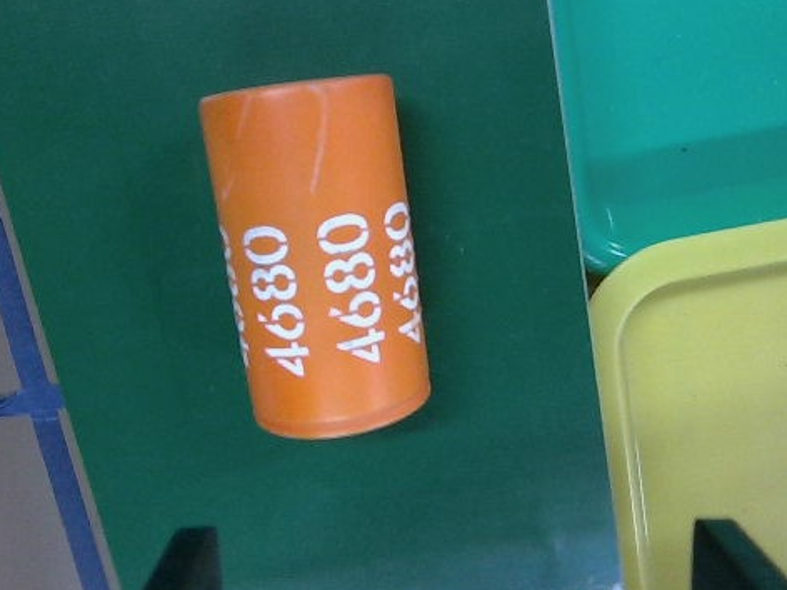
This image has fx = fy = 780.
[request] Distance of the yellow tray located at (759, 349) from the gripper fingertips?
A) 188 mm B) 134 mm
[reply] A
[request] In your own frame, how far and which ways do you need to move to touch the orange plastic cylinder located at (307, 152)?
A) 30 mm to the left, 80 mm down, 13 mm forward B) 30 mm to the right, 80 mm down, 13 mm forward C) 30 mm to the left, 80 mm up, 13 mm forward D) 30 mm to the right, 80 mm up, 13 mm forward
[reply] C
